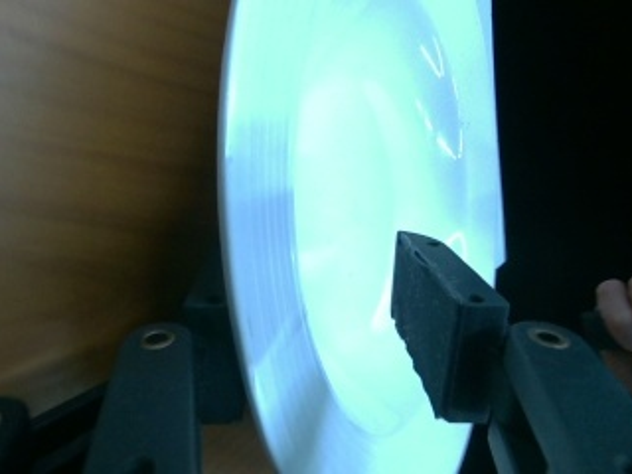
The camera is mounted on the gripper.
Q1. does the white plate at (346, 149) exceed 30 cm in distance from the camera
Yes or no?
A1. No

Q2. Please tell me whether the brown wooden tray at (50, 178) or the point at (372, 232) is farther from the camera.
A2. The point at (372, 232)

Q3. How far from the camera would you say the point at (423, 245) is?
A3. 0.099 m

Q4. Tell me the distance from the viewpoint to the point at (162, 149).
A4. 0.098 m

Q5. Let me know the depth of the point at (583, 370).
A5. 0.063 m

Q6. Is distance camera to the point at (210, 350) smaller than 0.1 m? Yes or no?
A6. Yes

